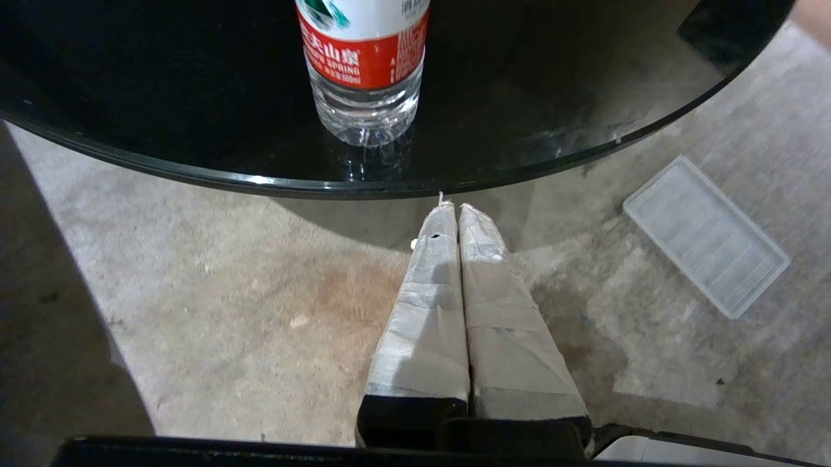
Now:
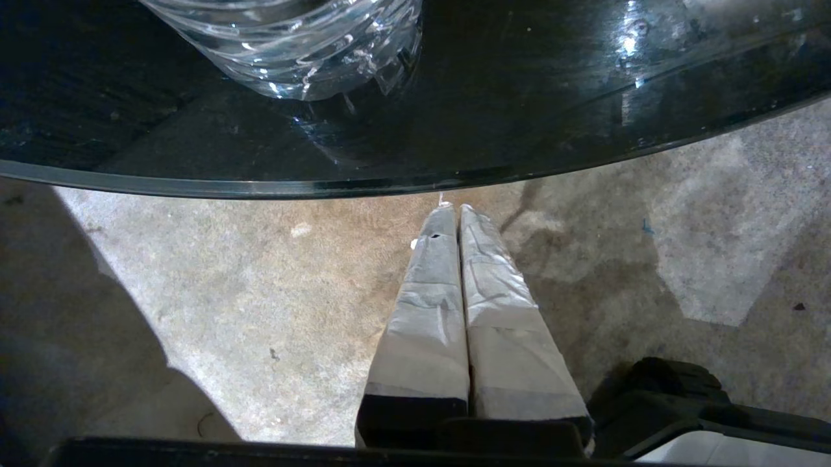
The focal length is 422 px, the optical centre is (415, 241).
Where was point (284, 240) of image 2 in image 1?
[284, 330]
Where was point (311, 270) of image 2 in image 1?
[306, 356]
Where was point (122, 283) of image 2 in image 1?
[129, 371]
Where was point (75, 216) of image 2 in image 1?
[101, 311]
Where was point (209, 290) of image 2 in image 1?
[211, 376]
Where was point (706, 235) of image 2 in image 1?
[632, 322]
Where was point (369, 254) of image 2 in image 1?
[357, 342]
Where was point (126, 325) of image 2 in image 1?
[124, 413]
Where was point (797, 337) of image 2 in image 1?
[726, 409]
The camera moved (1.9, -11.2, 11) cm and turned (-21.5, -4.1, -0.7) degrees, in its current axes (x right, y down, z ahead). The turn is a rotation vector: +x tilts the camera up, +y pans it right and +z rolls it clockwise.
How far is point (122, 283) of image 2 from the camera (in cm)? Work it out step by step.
Same point in image 1: (129, 371)
Lens distortion: small
Corrected for the turn = (129, 371) rotated by (21.5, 4.1, 0.7) degrees = (181, 204)
Parallax in y = 204 − 283 = -79 px
Pixels from centre = 204 − 241 = -37 px
Depth = (focal length × move down − pixels from centre × move ahead) / parallax = (422 × (-11.2) − (-37) × 11) / (-79) = (-4726.4 − (-407)) / (-79) = -4319.4 / (-79) = 54.7 cm
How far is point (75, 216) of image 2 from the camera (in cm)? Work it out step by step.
Same point in image 1: (101, 311)
Lens distortion: small
Corrected for the turn = (101, 311) rotated by (21.5, 4.1, 0.7) degrees = (143, 148)
Parallax in x = 143 − 75 = 68 px
Pixels from centre = 143 − 415 = -272 px
Depth = (focal length × move right − pixels from centre × move ahead) / parallax = (422 × 1.9 − (-272) × 11) / 68 = (801.8 − (-2992)) / 68 = 3793.8 / 68 = 55.8 cm
